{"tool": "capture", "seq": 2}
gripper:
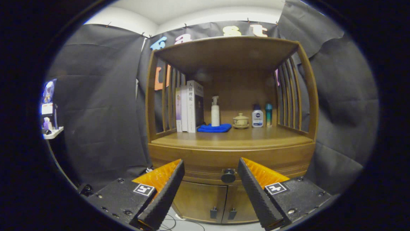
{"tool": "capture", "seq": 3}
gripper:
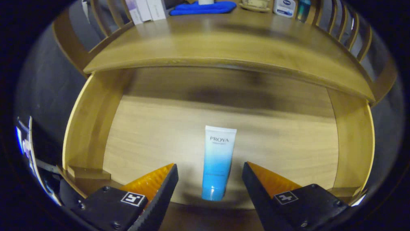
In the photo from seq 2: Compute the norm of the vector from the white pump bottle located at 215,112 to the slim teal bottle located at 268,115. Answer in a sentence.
Measured point to point, the white pump bottle located at 215,112 and the slim teal bottle located at 268,115 are 28.7 cm apart.
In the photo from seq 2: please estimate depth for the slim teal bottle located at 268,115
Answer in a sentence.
The distance between the lens and the slim teal bottle located at 268,115 is 54.4 cm.
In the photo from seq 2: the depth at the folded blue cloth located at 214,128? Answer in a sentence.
The folded blue cloth located at 214,128 is at a depth of 49.6 cm.
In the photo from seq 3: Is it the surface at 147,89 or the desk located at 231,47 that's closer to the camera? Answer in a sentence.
Comparing how far the surface at 147,89 and the desk located at 231,47 are from the camera, the nearer is the desk located at 231,47.
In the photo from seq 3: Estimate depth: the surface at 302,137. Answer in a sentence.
In camera coordinates, the surface at 302,137 has a depth of 17.9 cm.
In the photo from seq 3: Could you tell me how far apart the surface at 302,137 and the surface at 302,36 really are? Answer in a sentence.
A straight line from the surface at 302,137 to the surface at 302,36 would be 21.2 cm long.
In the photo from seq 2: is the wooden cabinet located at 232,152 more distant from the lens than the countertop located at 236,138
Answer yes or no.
No
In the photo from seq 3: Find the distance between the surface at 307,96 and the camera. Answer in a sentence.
Looking through the camera, the surface at 307,96 is about 21.0 cm away.
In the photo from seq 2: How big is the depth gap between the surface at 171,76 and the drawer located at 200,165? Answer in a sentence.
Relative to the camera, the surface at 171,76 is deeper than the drawer located at 200,165 by 19.3 cm.
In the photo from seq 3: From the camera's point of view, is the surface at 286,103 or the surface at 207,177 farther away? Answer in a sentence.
Between the surface at 286,103 and the surface at 207,177, the one that lies farther from the camera is the surface at 286,103.
